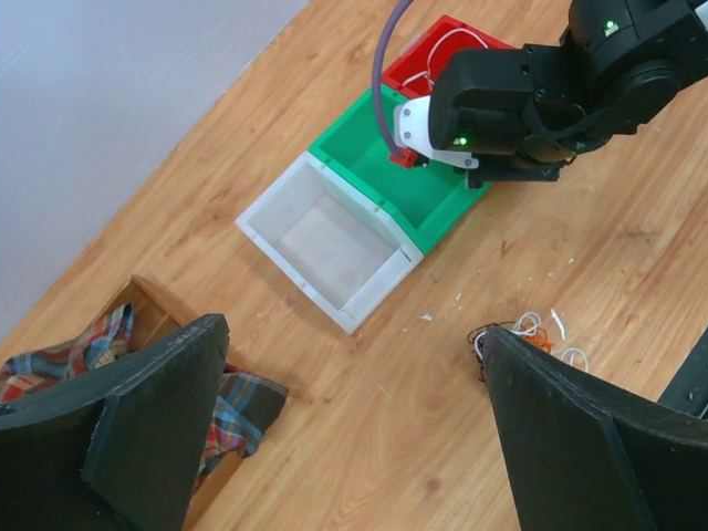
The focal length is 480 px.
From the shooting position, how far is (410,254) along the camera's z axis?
0.524 metres

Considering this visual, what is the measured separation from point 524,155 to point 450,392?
9.92 inches

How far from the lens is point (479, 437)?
47.4 centimetres

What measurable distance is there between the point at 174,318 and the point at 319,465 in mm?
240

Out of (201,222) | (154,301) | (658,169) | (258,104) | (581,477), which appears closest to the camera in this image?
(581,477)

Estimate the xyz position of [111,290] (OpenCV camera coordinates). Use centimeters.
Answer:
(-34.3, 3.5, 67.1)

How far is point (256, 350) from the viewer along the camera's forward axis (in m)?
0.576

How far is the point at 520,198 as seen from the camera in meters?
0.555

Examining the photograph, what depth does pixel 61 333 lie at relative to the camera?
0.667 metres

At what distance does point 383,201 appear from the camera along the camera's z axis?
0.514 meters

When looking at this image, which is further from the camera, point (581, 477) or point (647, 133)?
point (647, 133)

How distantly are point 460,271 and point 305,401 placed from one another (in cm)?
22.8

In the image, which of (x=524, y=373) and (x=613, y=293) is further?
(x=613, y=293)

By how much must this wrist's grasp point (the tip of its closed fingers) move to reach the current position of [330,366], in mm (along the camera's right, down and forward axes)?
(-27, 95, 395)

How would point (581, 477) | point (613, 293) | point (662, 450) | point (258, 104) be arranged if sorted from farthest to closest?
point (258, 104), point (613, 293), point (581, 477), point (662, 450)

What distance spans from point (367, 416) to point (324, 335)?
106mm

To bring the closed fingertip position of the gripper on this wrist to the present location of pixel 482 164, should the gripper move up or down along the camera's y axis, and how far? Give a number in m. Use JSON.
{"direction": "up", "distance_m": 0.111}

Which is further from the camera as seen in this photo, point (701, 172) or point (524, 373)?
point (701, 172)

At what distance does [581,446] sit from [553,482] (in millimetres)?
16

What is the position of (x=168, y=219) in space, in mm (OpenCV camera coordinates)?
(-268, -66, 689)

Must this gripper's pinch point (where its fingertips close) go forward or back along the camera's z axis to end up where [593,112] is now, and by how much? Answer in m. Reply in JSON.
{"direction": "forward", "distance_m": 0.149}

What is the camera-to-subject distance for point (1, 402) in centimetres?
47.7

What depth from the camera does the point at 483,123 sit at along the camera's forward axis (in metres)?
0.323

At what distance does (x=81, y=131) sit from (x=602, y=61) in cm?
61.2

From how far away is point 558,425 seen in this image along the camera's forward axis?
0.091 metres

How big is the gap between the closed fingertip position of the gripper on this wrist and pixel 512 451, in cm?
5.7

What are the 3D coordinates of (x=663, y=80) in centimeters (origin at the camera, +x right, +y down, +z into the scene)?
(17.3, -10.4, 26.5)
